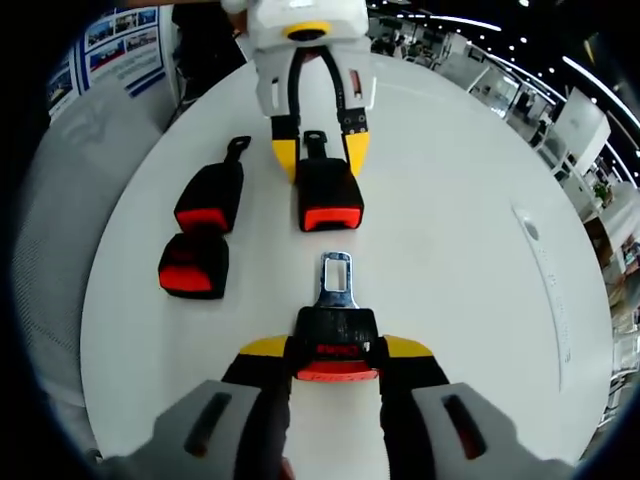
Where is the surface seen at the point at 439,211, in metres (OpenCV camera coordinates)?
(0.120, -0.035, 0.201)

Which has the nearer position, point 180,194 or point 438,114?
point 180,194

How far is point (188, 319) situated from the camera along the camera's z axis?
0.408ft

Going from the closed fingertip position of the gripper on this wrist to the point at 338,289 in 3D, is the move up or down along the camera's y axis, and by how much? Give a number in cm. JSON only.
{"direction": "up", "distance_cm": 3.0}

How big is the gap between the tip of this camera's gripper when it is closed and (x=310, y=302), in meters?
0.032

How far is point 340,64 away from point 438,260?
0.185 meters

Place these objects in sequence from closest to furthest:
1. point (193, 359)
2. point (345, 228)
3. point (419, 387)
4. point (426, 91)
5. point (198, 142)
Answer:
point (419, 387)
point (193, 359)
point (345, 228)
point (198, 142)
point (426, 91)

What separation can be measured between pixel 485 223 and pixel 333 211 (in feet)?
0.627

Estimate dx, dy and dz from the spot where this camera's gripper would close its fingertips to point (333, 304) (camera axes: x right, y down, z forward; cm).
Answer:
(0.0, -2.1, 1.4)

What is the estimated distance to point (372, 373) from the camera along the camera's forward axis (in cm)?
10.3

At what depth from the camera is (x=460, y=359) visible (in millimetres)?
124

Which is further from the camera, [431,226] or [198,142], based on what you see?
[198,142]

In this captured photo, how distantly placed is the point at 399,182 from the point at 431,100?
0.468m

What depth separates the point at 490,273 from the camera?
0.167 metres

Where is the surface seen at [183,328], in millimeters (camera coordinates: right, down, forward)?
(-105, 61, 120)

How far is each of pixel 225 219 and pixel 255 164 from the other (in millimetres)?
94

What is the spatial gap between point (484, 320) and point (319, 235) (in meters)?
0.167

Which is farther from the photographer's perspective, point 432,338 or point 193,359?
point 432,338

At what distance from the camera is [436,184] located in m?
0.226

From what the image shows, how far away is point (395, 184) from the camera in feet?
0.705

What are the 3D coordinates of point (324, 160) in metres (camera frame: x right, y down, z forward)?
(-0.002, -0.078, 0.187)

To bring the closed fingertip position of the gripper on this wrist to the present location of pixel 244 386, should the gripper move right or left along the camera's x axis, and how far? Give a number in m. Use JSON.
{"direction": "left", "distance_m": 0.034}

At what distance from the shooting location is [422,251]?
0.566 feet

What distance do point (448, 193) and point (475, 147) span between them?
22.6 cm

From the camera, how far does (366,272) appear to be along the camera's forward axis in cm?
15.8

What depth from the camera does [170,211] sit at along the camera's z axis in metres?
0.173

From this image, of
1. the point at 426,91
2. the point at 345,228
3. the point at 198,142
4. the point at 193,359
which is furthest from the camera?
the point at 426,91
